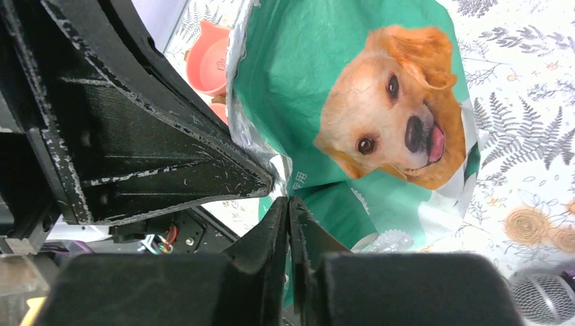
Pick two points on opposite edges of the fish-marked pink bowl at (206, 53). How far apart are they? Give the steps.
Actual size ≈ 13.0 cm
Edge pixels: (204, 93), (209, 21)
Size in pixels = √((209 - 204)² + (93 - 21)²) = 72 px
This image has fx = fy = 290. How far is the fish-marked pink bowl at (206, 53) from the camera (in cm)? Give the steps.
Distance = focal length · actual size / size in pixels = 290 · 13.0 / 72 = 52.4 cm
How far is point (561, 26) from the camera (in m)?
0.363
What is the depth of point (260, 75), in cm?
13.8
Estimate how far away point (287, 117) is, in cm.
15.6
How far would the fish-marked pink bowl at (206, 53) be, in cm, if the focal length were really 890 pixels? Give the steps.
Distance = focal length · actual size / size in pixels = 890 · 13.0 / 72 = 160.7 cm
